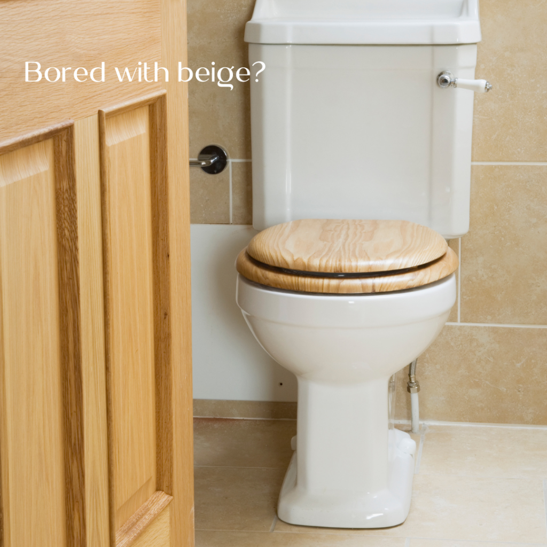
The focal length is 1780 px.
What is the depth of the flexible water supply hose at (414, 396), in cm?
361.8
